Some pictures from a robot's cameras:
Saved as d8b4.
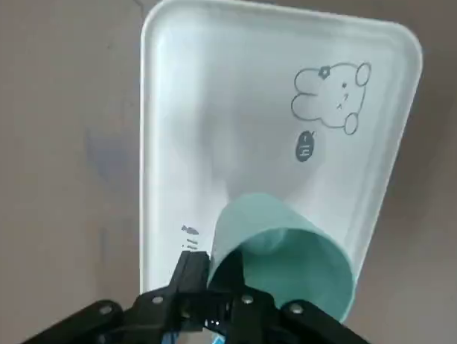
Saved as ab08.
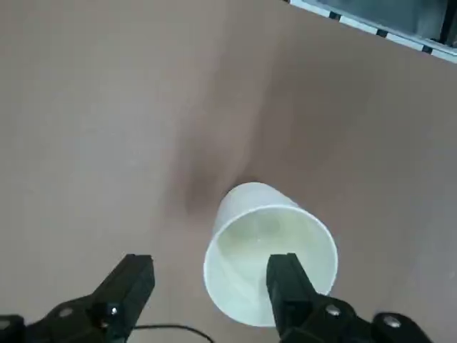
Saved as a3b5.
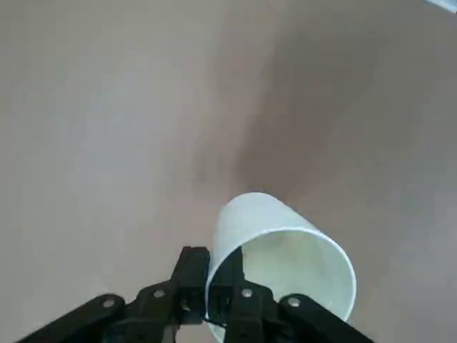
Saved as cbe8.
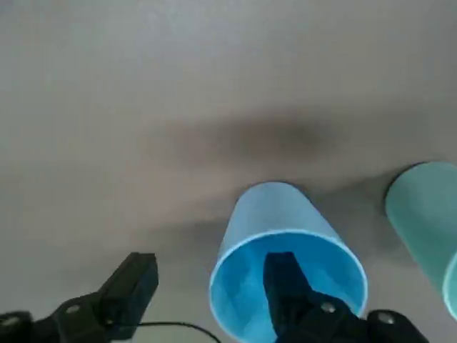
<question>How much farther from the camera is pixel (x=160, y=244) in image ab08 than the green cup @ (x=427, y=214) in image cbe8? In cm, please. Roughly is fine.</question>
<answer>9 centimetres</answer>
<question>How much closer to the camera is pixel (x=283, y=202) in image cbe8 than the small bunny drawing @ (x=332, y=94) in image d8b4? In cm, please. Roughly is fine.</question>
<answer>8 centimetres</answer>
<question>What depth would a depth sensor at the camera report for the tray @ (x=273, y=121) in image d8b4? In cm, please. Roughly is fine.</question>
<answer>around 25 centimetres</answer>
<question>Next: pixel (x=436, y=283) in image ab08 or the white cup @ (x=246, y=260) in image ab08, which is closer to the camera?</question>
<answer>the white cup @ (x=246, y=260) in image ab08</answer>
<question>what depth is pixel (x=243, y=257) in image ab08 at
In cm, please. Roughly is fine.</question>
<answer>around 22 centimetres</answer>
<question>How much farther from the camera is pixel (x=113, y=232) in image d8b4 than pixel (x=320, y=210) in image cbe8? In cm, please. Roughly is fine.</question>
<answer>6 centimetres</answer>
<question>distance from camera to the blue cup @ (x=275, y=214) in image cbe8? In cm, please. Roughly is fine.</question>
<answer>around 14 centimetres</answer>
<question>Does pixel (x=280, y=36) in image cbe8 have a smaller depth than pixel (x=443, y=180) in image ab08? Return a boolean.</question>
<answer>true</answer>
